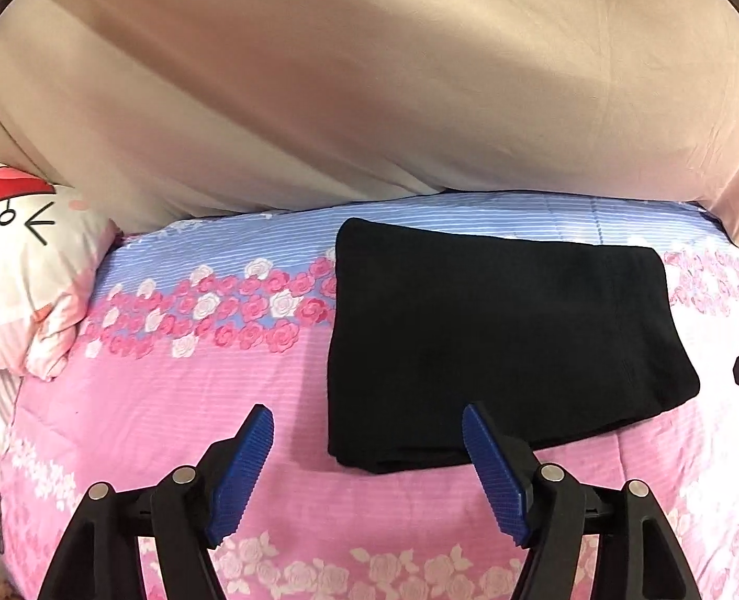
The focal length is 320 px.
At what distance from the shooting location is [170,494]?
5.8 cm

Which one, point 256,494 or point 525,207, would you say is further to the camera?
point 525,207

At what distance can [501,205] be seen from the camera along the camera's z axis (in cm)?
35.2

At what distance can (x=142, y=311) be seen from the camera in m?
0.354

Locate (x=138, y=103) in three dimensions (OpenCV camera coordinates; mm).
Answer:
(-239, -213, 227)

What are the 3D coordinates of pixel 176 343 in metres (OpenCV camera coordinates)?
(-0.212, 0.045, 0.309)

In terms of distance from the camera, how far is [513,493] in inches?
2.56

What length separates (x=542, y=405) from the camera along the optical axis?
0.609 ft

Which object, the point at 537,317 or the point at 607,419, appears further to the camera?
the point at 537,317

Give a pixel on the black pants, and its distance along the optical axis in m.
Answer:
(499, 341), 0.216 m

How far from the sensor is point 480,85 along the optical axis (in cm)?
19.2

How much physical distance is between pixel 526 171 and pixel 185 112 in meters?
0.350

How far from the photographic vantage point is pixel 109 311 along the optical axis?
0.367m

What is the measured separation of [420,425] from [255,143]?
1.008 feet

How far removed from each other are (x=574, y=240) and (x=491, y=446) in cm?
32.6

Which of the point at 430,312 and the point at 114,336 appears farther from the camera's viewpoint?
the point at 114,336

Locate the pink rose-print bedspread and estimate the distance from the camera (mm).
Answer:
[210,393], 268 mm

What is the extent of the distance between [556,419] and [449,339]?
95mm

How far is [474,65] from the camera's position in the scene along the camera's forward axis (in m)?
0.176
